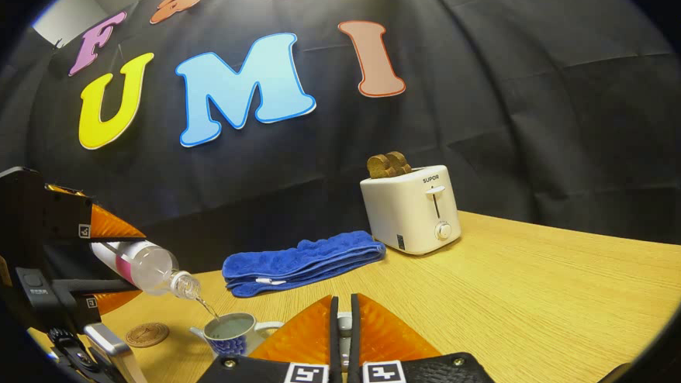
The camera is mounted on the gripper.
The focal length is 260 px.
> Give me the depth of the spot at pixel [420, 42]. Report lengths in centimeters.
That's 68.1 centimeters.
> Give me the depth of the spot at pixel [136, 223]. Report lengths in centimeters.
That's 52.8 centimeters.
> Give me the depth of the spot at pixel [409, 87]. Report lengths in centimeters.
That's 69.0 centimeters.
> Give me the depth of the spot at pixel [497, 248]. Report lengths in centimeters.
That's 34.1 centimeters.
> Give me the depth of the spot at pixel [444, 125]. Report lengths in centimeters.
That's 69.2 centimeters.
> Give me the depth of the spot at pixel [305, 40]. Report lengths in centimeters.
That's 62.2 centimeters.
